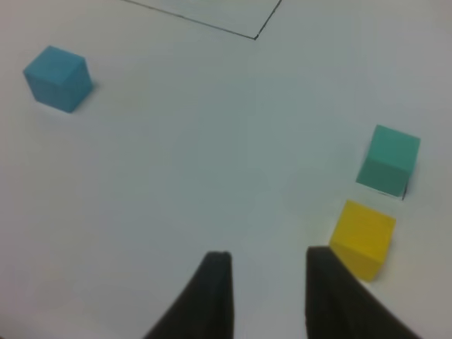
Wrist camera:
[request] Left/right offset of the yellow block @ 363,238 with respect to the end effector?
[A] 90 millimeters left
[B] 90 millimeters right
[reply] [B]
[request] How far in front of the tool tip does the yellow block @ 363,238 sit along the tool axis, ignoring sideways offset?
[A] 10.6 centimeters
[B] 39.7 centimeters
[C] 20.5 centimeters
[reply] [C]
